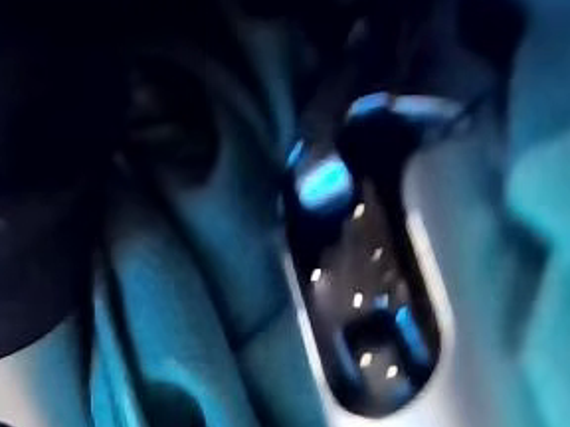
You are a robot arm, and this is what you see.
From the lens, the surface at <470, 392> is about 5.0 centimeters away.
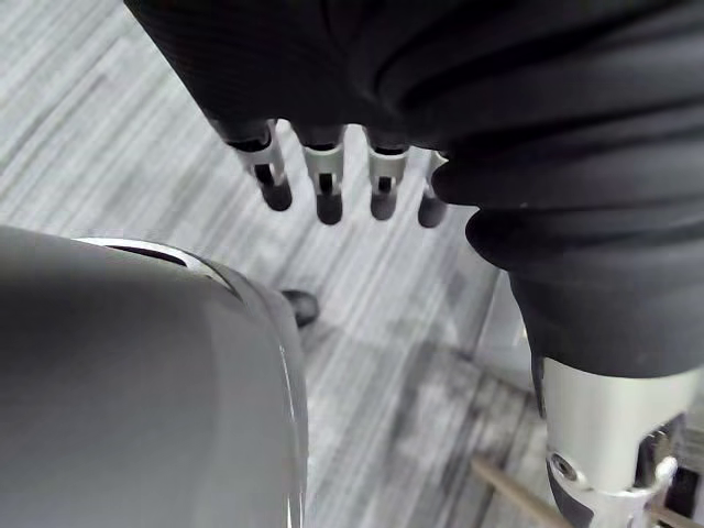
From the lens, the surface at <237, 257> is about 56.1 centimeters away.
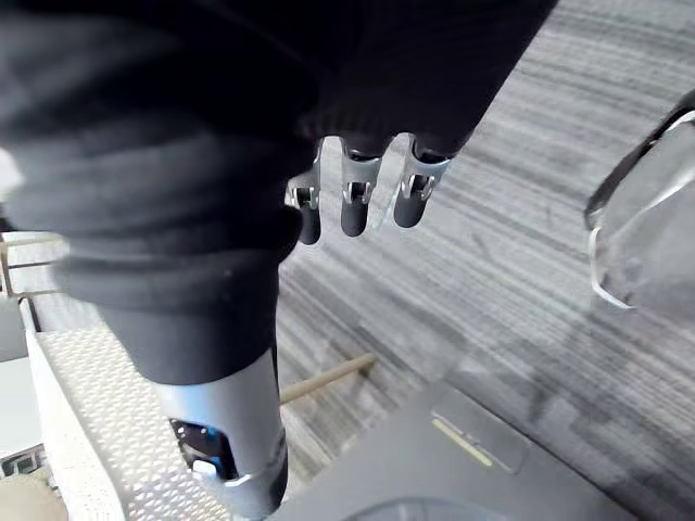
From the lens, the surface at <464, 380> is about 60.8 centimeters away.
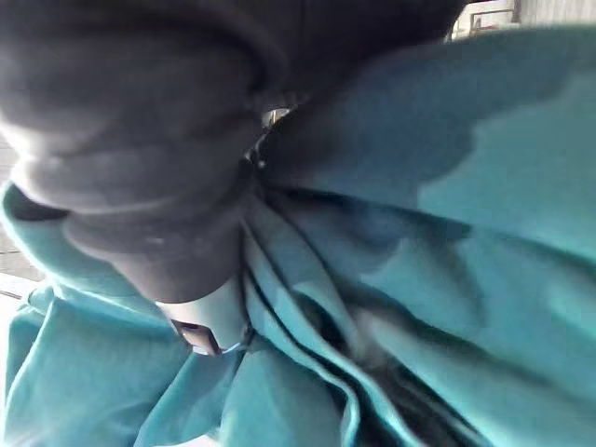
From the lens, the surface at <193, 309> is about 6.8 centimeters away.
